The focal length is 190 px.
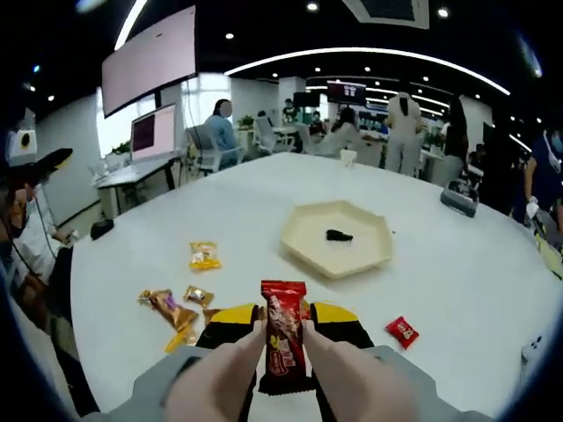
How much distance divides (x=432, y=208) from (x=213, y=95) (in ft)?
18.672

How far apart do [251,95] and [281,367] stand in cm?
662.7

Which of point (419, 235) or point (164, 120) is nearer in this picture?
point (419, 235)

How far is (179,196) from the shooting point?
0.556 metres

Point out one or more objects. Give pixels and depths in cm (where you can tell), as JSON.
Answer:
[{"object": "white table", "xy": [466, 281]}, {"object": "red snack bar", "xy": [283, 338], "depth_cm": 10.2}, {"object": "cream hexagonal tray", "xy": [303, 251]}]

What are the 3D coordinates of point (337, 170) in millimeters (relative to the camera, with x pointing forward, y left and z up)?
(753, -224, 198)

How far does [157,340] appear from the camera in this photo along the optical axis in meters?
0.158

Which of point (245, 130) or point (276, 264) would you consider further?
point (245, 130)

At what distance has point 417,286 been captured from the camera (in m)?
0.232

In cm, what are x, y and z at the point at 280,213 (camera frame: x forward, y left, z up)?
(44.2, 1.1, 1.1)

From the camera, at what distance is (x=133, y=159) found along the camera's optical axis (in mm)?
678

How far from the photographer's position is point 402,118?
1521 millimetres

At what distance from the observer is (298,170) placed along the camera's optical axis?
0.760m

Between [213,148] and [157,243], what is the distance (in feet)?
5.706

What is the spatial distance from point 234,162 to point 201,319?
1.958 m

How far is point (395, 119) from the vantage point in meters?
1.592

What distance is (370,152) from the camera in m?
2.256

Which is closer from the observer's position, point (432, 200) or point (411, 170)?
point (432, 200)
